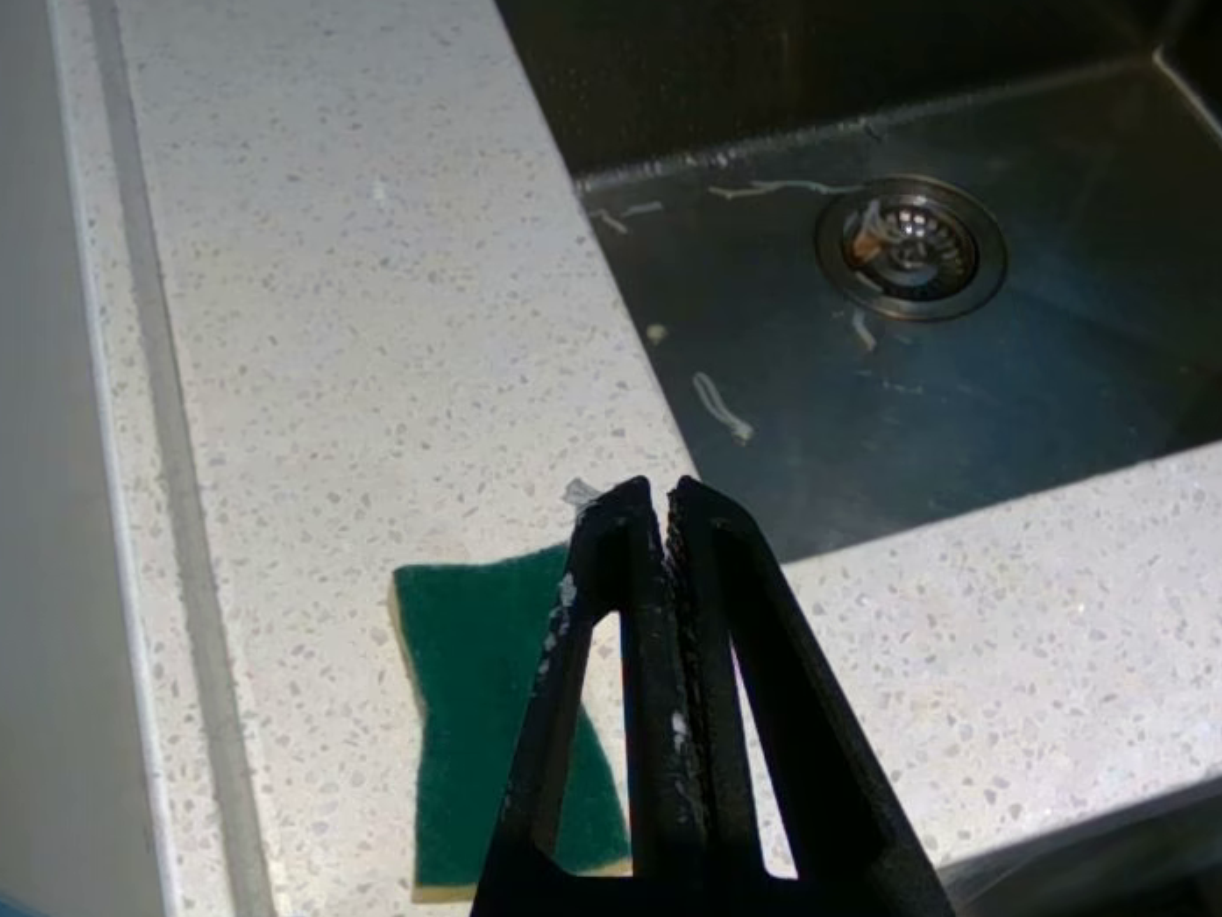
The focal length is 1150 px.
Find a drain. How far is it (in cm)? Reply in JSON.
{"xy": [909, 241], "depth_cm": 72.3}
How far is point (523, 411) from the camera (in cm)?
39.3
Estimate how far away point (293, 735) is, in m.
0.336
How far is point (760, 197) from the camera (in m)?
0.738
